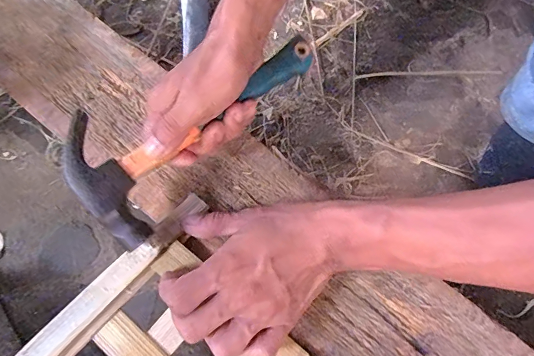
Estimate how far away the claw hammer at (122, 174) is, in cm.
30.3
